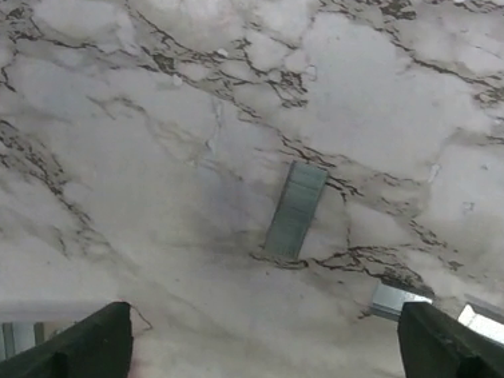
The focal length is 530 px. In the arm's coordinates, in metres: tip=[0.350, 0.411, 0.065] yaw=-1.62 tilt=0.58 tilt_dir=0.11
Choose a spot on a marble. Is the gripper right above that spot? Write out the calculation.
Marble: pixel (92, 98)
Spot straight below the gripper: (281, 260)
Offset right in the picture ≈ -0.063 m
Offset up in the picture ≈ 0.057 m
Picture right, in the arm's axes = (cos(yaw), sin(yaw)) = (cos(-1.62), sin(-1.62)) = (-0.049, -0.999)
Picture up, in the arm's axes = (-sin(yaw), cos(yaw)) = (0.999, -0.049)
Move = offset right × picture right + offset up × picture up = -0.063 × (-0.049, -0.999) + 0.057 × (0.999, -0.049) = (0.060, 0.060) m
New position = tip + move = (0.350, 0.411) + (0.060, 0.060) = (0.410, 0.471) m
Length of the move = √(0.060² + 0.060²) = 0.085 m
Lined up (within 0.02 m)? 0.085 ≥ 0.02, so no
